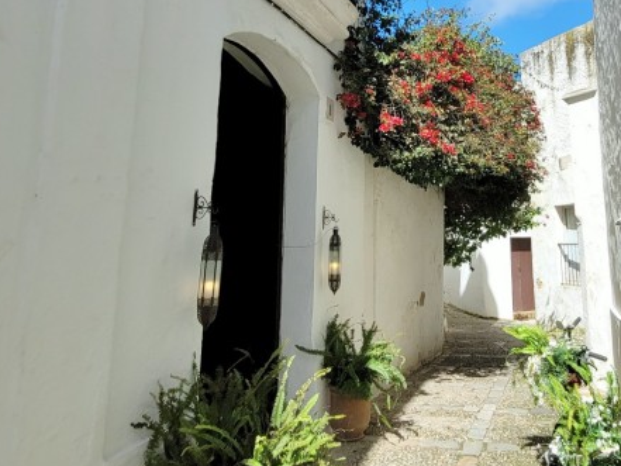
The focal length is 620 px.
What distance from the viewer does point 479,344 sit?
11.7 m

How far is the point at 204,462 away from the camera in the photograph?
11.5 feet

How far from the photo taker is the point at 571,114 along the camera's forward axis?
8.80 meters

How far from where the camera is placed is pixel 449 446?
5893 mm

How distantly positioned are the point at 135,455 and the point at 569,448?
2522 mm

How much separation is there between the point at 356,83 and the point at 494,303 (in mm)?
10879

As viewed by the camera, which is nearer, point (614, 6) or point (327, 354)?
point (614, 6)

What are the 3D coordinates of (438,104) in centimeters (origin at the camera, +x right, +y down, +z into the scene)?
(148, -147, 678)

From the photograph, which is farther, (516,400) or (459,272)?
(459,272)

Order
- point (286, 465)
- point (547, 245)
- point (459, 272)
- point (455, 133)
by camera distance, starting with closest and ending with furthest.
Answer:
point (286, 465)
point (455, 133)
point (547, 245)
point (459, 272)

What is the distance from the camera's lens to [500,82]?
8.24 m

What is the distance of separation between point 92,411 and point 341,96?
12.8 feet

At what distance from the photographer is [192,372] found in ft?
13.3

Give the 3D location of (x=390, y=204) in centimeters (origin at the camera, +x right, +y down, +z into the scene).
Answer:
(109, -39, 803)

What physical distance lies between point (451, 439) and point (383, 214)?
9.14ft

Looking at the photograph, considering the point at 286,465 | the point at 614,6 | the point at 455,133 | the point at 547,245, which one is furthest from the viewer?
the point at 547,245

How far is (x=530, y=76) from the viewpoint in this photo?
1135cm

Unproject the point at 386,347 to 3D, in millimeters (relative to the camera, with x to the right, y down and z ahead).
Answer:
(813, 1099, 6342)

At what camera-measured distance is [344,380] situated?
19.8 feet

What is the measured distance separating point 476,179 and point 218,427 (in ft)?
19.8

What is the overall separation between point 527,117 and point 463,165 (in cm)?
203

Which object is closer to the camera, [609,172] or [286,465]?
[286,465]

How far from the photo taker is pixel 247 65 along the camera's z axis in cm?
549
